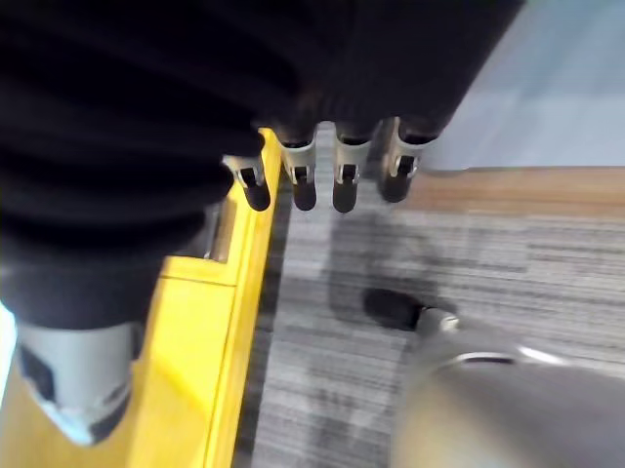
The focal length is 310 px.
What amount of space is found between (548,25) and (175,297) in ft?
1.448

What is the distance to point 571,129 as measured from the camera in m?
0.284

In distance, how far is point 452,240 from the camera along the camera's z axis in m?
0.563

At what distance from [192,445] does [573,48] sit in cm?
52.0

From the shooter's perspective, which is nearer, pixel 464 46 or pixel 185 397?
pixel 464 46

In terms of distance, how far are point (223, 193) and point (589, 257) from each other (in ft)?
2.130

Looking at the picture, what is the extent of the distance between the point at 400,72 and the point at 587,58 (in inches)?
8.81

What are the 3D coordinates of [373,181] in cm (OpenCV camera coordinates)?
(15.6, -13.7, 62.9)

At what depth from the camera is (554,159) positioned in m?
0.347

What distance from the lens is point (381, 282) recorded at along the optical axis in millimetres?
592

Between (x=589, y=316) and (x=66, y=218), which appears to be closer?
(x=66, y=218)

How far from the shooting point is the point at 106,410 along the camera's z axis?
14.0cm

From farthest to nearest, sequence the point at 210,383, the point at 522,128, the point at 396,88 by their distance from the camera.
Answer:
the point at 210,383, the point at 522,128, the point at 396,88

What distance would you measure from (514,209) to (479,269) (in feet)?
0.390

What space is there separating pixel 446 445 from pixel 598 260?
0.588 meters

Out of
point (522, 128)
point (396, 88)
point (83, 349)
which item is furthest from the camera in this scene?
point (522, 128)

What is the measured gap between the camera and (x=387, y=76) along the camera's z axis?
7.6 centimetres

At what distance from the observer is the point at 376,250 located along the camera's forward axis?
60.3cm

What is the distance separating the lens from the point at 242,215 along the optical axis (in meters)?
0.455

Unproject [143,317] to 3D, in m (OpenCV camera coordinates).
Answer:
(-0.062, 0.027, 0.123)

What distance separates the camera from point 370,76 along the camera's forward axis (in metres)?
0.075

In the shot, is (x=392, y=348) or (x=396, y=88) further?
(x=392, y=348)

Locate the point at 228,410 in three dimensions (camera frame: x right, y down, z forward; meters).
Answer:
(-0.092, 0.217, 0.411)
